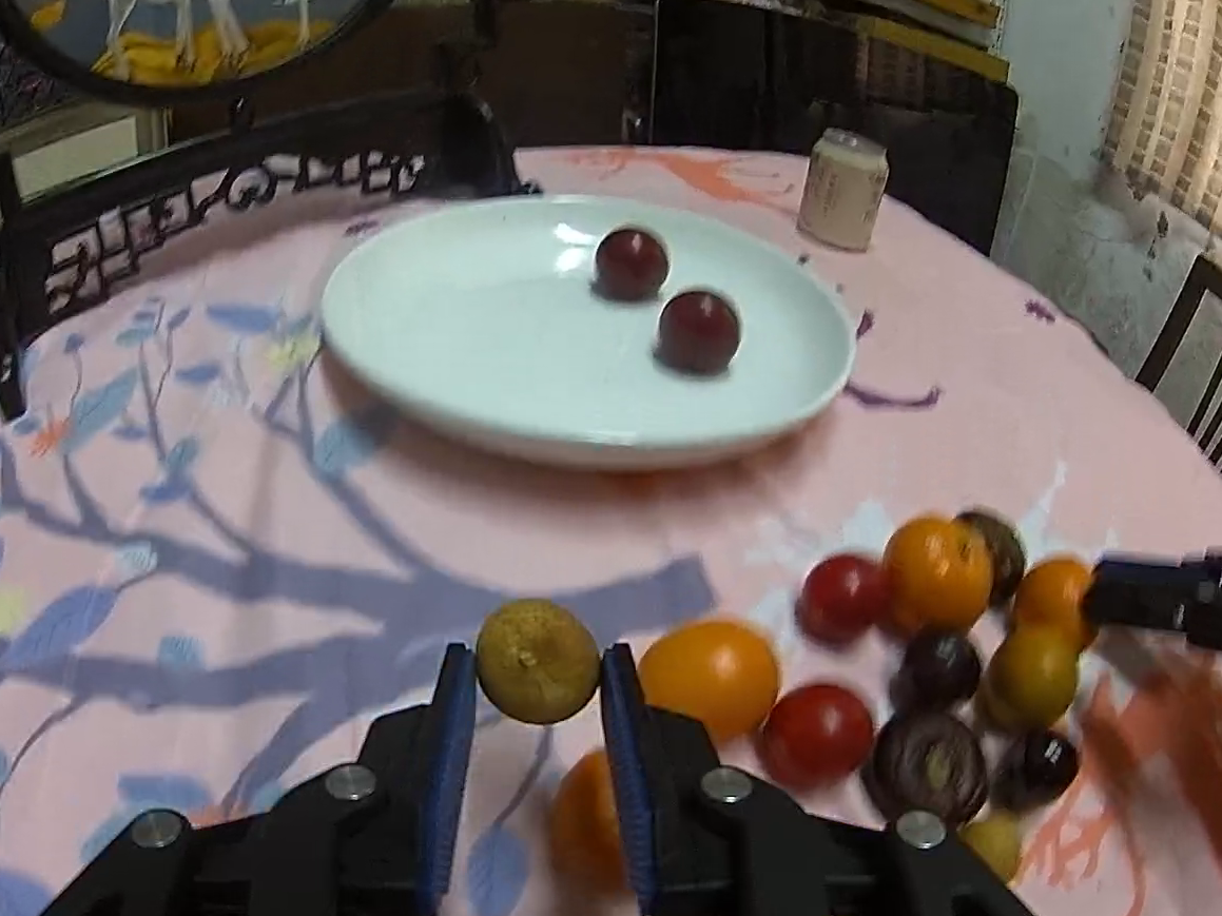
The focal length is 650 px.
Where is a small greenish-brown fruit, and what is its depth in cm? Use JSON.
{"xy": [537, 657], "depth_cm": 11.3}
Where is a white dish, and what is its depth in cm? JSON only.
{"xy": [472, 314], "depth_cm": 32.7}
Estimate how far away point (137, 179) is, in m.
0.31
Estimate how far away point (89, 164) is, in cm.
81.7
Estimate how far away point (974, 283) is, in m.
0.43
